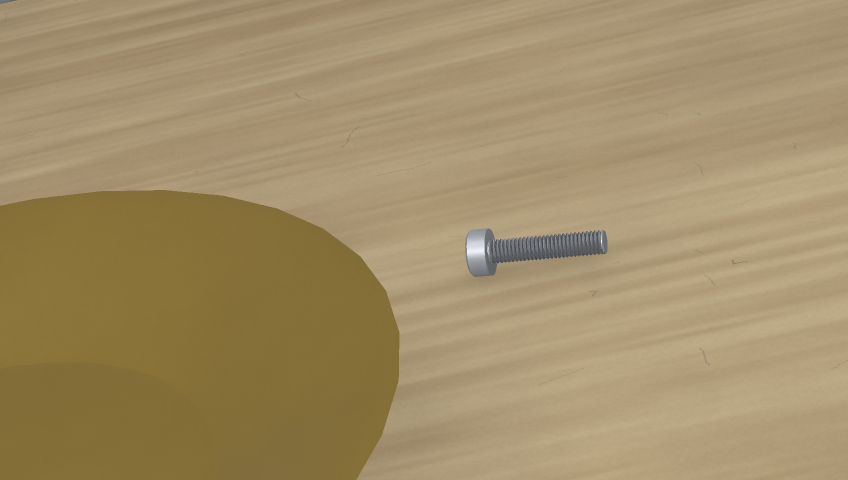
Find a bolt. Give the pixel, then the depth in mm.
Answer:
[527,248], 458 mm

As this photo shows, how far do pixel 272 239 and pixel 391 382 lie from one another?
6.7 cm

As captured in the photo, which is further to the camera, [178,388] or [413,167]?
[413,167]

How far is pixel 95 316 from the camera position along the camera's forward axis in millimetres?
469

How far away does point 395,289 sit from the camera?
468 millimetres

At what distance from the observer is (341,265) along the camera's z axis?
0.440 metres

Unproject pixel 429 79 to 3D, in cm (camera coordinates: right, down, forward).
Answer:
(0.1, -3.8, 54.7)

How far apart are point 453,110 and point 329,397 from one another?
0.135 m

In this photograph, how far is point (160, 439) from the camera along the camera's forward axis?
0.432m

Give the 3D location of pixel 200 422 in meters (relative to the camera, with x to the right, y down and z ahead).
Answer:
(-0.042, 0.034, 0.434)

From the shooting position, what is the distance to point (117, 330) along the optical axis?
464mm

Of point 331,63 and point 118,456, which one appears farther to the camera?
point 331,63

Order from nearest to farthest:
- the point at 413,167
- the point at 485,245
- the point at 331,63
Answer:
the point at 485,245, the point at 413,167, the point at 331,63

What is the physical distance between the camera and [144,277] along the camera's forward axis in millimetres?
469

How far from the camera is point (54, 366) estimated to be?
1.523ft

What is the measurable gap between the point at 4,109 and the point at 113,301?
0.440 ft

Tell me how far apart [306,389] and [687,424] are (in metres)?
0.069

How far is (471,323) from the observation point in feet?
1.477
